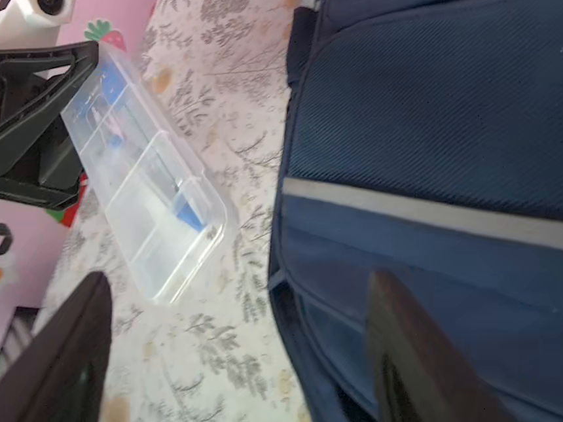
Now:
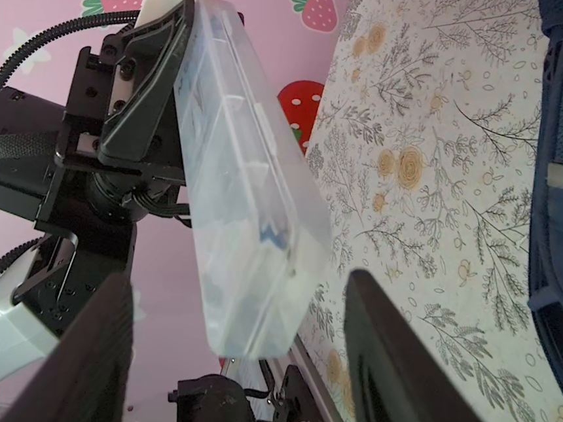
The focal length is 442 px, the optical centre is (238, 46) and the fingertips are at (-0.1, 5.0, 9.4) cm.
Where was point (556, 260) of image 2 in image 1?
[285, 247]
